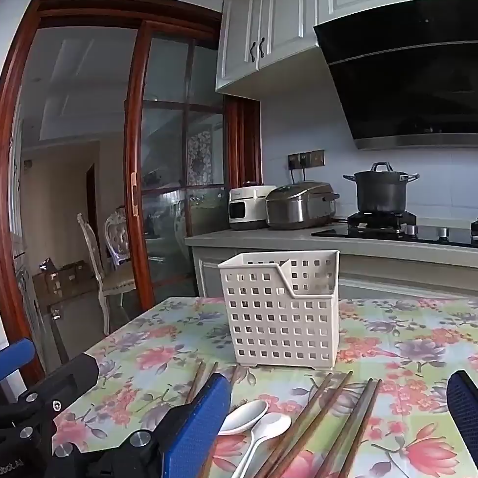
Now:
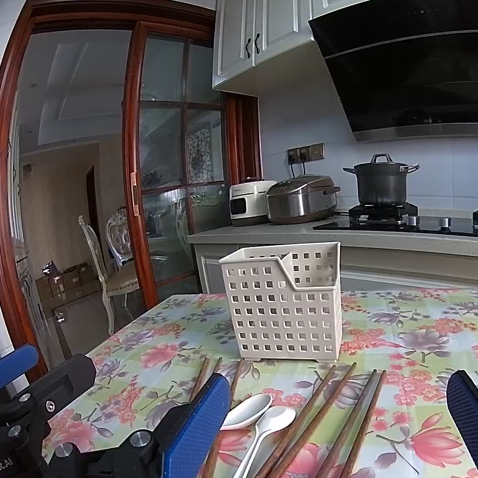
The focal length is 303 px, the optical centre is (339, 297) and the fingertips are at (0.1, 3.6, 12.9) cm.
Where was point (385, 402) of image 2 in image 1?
[381, 412]
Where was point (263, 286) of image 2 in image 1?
[261, 293]
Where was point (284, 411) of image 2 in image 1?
[279, 418]
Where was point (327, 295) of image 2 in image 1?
[325, 303]
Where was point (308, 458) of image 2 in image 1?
[303, 465]
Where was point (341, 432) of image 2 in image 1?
[337, 440]
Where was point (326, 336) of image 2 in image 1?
[323, 344]
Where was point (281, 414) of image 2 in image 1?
[276, 421]
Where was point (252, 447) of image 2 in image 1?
[247, 453]
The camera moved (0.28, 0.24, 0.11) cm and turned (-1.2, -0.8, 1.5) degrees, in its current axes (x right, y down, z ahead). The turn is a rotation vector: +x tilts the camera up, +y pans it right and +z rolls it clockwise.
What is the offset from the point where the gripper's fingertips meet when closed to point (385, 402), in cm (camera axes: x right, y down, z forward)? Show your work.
Match in image 1: (381, 412)
Lens distortion: small
Corrected for the turn = (381, 412) rotated by (1.2, 0.8, -1.5) degrees = (388, 404)
Parallax in x = 388 − 385 = 3 px, too small to triangulate
Depth by eye ≈ 31.8 cm
Right of the camera ≈ 5.2 cm
Down from the camera ≈ 11.6 cm
From the fingertips = (right, down, depth) − fingertips = (5.2, 11.6, 31.8) − (0.1, 3.6, 12.9) = (5.1, 8.0, 18.9) cm
Between the fingers? no
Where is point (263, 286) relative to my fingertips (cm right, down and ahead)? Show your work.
Match in image 1: (261, 293)
Lens distortion: small
Corrected for the turn = (261, 293) rotated by (1.2, 0.8, -1.5) degrees = (265, 289)
Parallax in y = 289 − 286 = 3 px, too small to triangulate
Depth by eye ≈ 37.0 cm
Right of the camera = (x − centre x) × depth / focal length = (263 − 339) × 37.0 / 303 = -9.3 cm
Down from the camera = (y − centre y) × depth / focal length = (286 − 297) × 37.0 / 303 = -1.3 cm
From the fingertips = (right, down, depth) − fingertips = (-9.3, -1.3, 37.0) − (0.1, 3.6, 12.9) = (-9.4, -4.9, 24.1) cm
Between the fingers? no
